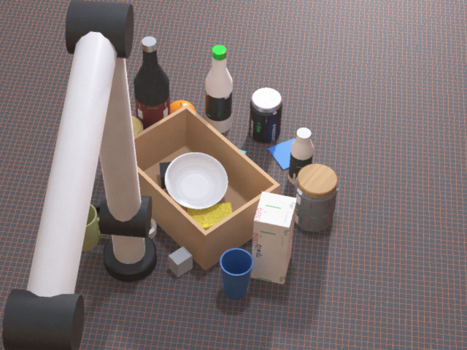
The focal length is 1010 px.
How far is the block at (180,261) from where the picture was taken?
2.02 meters
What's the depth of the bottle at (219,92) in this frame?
2.21 meters
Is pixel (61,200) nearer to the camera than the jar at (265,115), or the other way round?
Pixel (61,200)
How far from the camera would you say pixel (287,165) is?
2.25 meters
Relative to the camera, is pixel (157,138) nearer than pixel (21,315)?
No
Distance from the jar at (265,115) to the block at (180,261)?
0.40 meters
